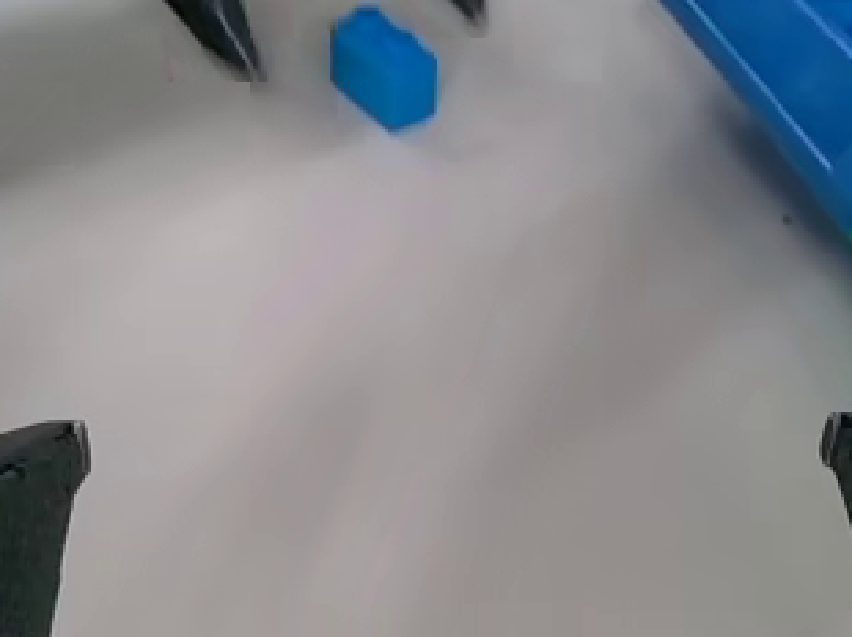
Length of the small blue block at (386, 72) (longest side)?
3.4 centimeters.
